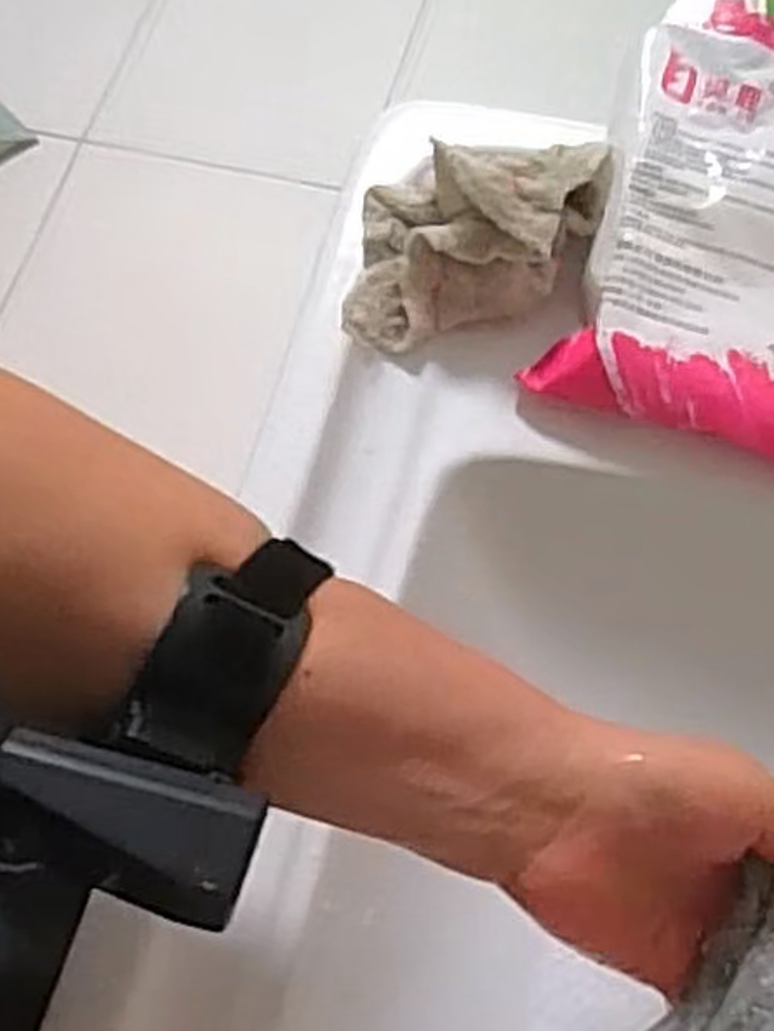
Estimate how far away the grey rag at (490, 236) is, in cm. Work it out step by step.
Edges: (360, 221), (598, 221)
Real span ≈ 10.6 cm
Span in the image = 598 - 360 = 238 px
Focal length ≈ 1140 px
Distance from the camera = focal length * real span / span in the image = 1140 * 10.6 / 238 = 50.8 cm
